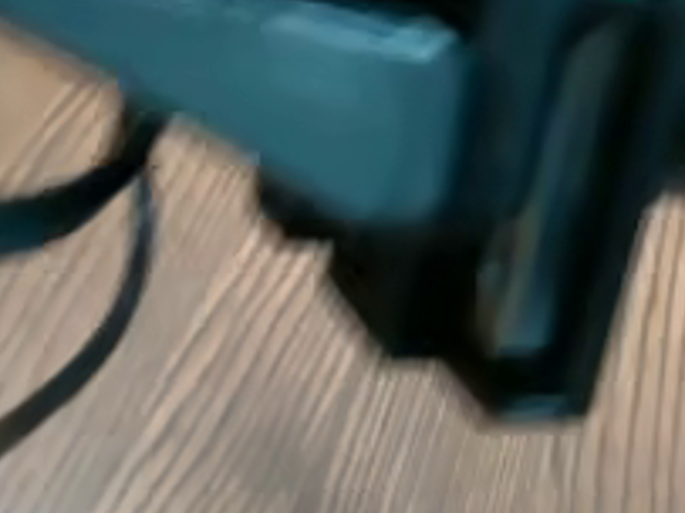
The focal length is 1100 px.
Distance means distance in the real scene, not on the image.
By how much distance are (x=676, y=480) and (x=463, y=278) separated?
0.38 m

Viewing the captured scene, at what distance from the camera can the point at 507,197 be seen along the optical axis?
0.11 metres

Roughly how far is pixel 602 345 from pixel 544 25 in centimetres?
3.9

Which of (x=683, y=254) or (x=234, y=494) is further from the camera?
(x=683, y=254)

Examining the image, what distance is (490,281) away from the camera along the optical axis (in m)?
0.13

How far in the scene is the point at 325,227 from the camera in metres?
0.16

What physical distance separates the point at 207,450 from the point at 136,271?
9.9 centimetres

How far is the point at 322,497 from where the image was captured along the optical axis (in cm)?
44.3

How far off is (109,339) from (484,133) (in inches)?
15.39

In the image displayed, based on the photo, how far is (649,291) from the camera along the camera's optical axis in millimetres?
543

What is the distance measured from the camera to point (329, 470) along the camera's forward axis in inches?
17.77

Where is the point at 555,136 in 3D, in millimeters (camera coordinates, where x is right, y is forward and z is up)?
(23, 116, 13)

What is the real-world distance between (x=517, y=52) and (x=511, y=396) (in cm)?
4.2

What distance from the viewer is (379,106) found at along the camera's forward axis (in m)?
0.11

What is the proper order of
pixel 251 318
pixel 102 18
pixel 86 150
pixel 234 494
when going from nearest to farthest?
pixel 102 18, pixel 234 494, pixel 251 318, pixel 86 150

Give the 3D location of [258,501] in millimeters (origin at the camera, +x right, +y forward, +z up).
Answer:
(-33, 438, -97)

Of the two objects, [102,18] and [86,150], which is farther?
[86,150]

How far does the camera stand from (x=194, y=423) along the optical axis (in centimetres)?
45.7

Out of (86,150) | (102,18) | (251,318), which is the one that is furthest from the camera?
(86,150)

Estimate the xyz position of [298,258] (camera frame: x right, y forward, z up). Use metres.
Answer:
(-0.020, 0.524, -0.001)

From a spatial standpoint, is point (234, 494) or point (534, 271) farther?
point (234, 494)

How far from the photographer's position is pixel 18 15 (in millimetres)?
104

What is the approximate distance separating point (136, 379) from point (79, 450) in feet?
0.13
